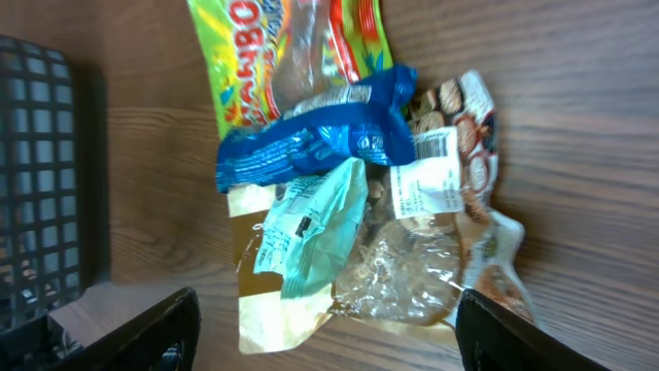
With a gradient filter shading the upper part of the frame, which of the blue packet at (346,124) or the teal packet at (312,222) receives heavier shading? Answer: the blue packet
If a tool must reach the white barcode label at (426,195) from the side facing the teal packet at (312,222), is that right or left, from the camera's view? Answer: left
